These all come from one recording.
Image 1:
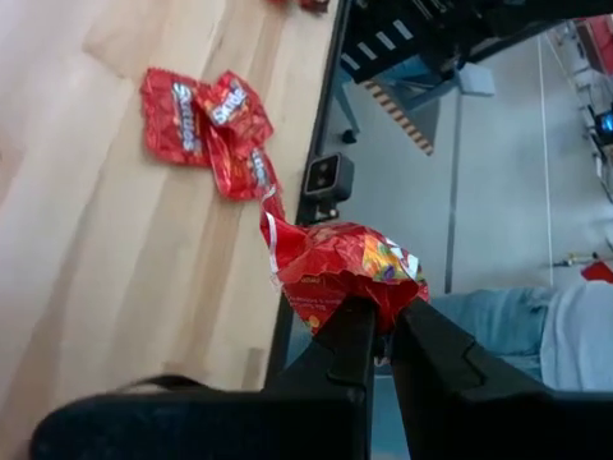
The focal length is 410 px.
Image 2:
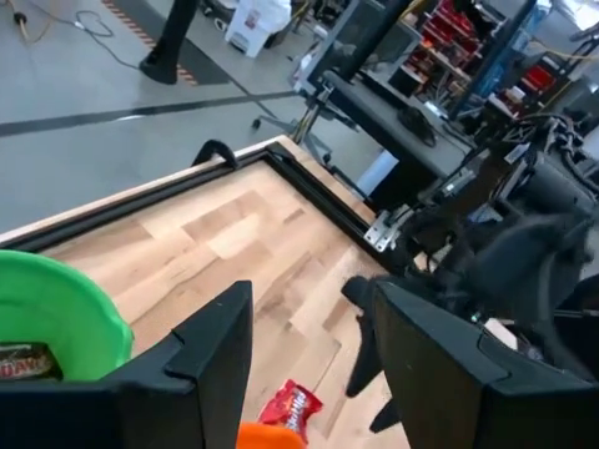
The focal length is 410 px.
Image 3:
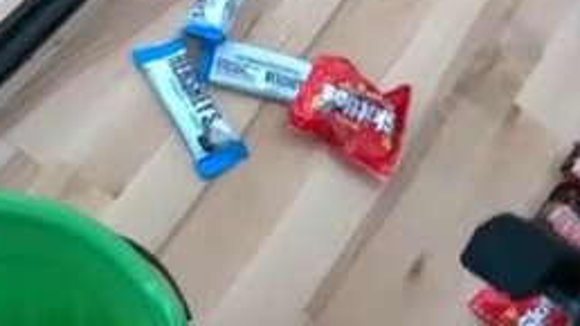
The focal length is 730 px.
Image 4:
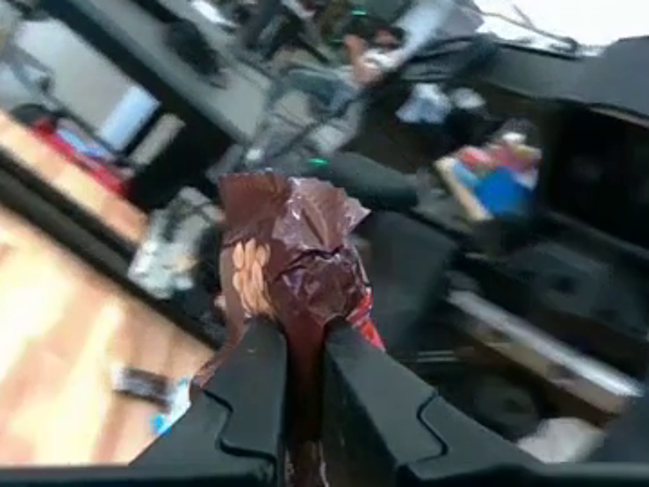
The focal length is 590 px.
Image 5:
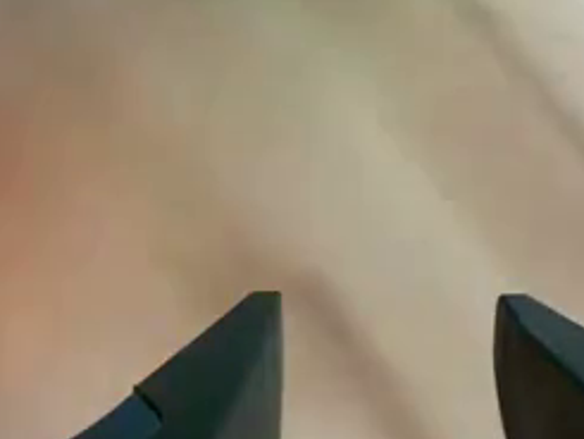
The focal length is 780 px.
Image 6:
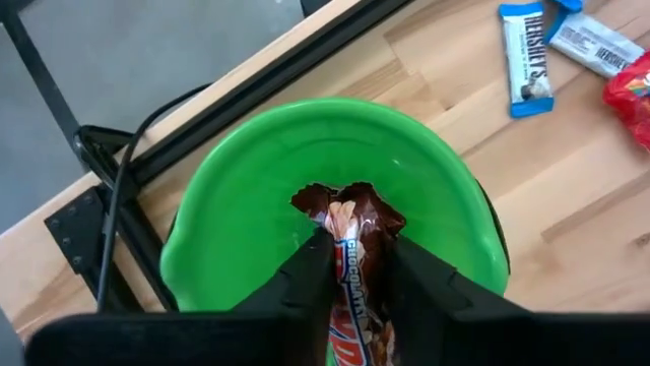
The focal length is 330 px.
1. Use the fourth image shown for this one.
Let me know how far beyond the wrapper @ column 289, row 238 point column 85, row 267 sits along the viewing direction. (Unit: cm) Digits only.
54.4
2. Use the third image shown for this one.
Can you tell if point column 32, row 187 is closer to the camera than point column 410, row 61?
Yep
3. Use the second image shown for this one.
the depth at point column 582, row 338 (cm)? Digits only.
76.6
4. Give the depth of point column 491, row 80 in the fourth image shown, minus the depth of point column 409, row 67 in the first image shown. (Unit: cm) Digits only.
-82.9
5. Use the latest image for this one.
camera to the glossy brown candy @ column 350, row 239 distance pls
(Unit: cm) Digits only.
9.2
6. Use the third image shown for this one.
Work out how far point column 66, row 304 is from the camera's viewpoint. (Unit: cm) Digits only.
36.9
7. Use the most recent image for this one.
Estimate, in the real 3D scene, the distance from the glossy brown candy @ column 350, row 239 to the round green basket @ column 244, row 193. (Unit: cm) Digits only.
13.2
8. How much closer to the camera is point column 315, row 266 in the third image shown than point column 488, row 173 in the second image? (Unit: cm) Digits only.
15.8
